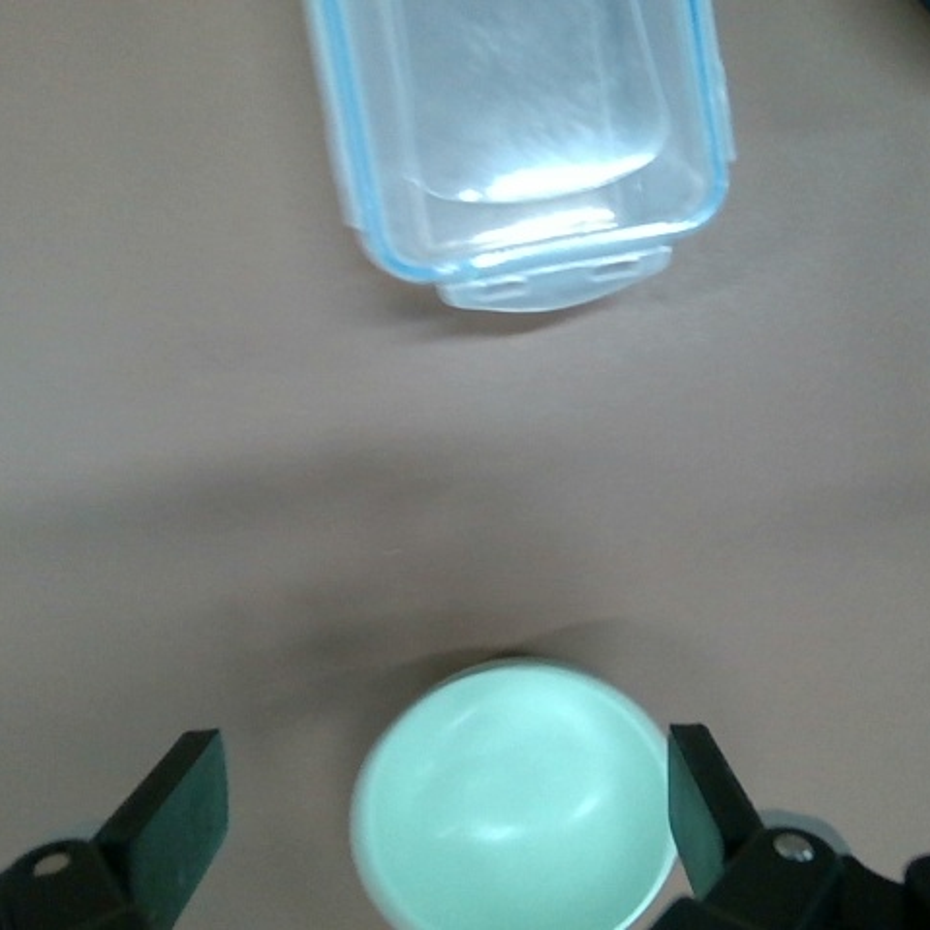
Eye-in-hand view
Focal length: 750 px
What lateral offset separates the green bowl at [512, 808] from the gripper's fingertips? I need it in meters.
right by 0.020 metres
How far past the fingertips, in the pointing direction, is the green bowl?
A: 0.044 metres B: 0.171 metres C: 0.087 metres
B
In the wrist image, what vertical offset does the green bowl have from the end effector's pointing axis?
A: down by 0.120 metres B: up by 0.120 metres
A
